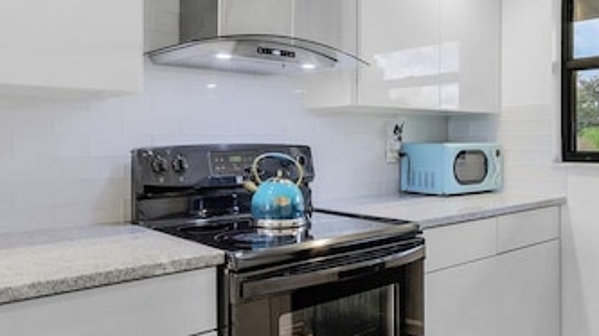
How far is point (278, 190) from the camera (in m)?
1.845
